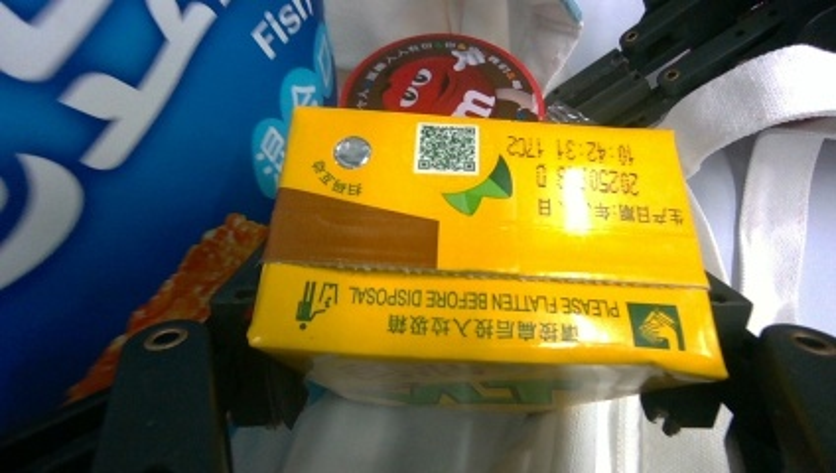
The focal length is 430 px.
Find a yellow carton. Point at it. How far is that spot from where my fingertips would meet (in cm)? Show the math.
Where the fingertips would meet: pixel (456, 244), depth ≈ 11.2 cm
Yellow carton: pixel (484, 276), depth ≈ 6.8 cm
Forward = object depth - fingertip depth = 6.8 - 11.2 = -4.4 cm
Right of the fingertips ≈ 0.1 cm
Down from the fingertips ≈ 0.4 cm
Straight-line distance = √(forward² + right² + down²) = √((-4.4)² + 0.1² + 0.4²) = 4.4 cm
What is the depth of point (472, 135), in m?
0.078
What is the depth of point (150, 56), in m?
0.065
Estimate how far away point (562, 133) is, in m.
0.079
